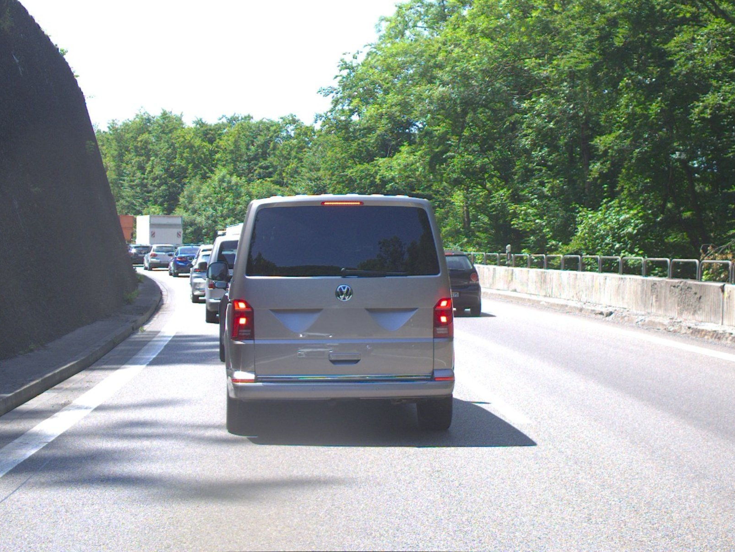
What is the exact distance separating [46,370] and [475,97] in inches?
1986

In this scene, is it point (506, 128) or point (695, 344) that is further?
point (506, 128)

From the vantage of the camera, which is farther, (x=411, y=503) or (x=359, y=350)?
(x=359, y=350)

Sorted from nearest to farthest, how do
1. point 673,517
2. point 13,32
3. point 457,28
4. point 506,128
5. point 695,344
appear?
point 673,517 < point 695,344 < point 13,32 < point 457,28 < point 506,128

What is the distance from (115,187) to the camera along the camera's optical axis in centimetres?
4270

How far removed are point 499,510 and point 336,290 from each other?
131 inches

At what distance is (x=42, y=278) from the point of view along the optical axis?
22996 mm

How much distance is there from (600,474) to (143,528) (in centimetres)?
376

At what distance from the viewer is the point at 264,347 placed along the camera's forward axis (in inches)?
469

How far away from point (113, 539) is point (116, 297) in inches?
967

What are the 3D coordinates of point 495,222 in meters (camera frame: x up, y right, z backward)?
(2.61, 6.32, -77.58)

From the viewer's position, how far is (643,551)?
8.07 m

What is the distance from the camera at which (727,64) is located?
1461 inches

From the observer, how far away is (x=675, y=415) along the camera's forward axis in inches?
573

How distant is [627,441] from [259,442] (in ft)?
9.62

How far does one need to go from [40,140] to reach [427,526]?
20160mm

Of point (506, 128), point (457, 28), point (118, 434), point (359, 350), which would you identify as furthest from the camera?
point (506, 128)

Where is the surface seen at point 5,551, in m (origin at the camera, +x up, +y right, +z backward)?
(-1.36, -1.80, -7.81)

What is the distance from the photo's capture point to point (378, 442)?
12286mm

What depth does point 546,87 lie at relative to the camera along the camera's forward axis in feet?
225

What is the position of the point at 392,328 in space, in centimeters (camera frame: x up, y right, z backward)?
(-39, 19, -1183)

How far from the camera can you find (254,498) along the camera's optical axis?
9500 mm

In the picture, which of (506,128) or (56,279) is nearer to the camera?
(56,279)
